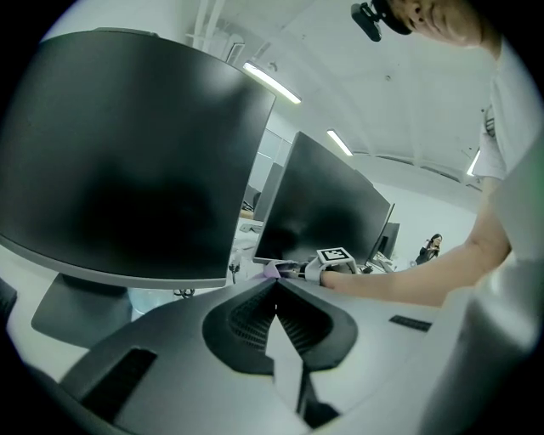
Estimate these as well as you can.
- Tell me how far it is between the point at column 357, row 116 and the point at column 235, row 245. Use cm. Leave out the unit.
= 398.5
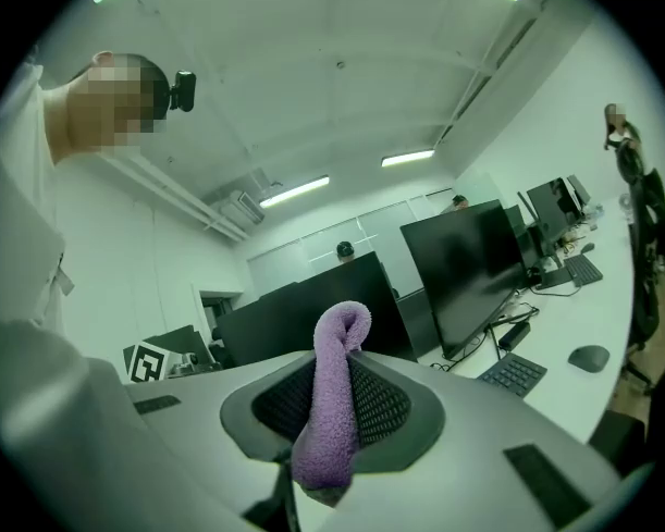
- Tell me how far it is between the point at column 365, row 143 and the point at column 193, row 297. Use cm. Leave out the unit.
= 400.2
